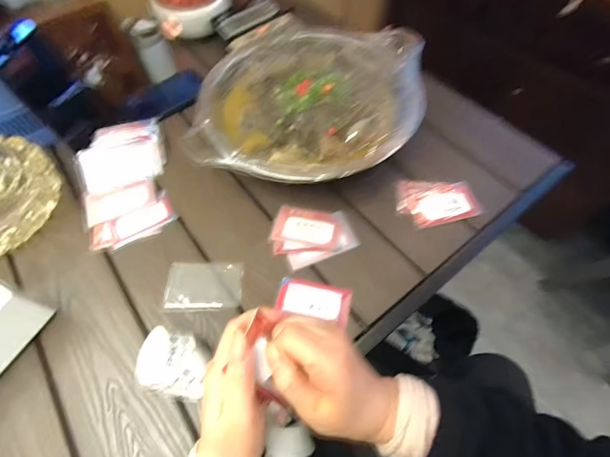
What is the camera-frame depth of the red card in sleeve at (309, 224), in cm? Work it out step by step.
Edge pixels: (273, 222), (338, 235)
Actual size parallel to the image plane ~ 8.9 cm
Apparent size = sqrt((338 - 273)**2 + (235 - 222)**2) = 66 px
Focal length ~ 310 px
Distance from the camera = focal length * actual size / apparent size = 310 * 8.9 / 66 = 41.8 cm
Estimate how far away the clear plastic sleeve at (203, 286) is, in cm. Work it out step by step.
Edge pixels: (165, 287), (242, 286)
Actual size parallel to the image plane ~ 9.4 cm
Apparent size = sqrt((242 - 165)**2 + (287 - 286)**2) = 77 px
Distance from the camera = focal length * actual size / apparent size = 310 * 9.4 / 77 = 37.8 cm
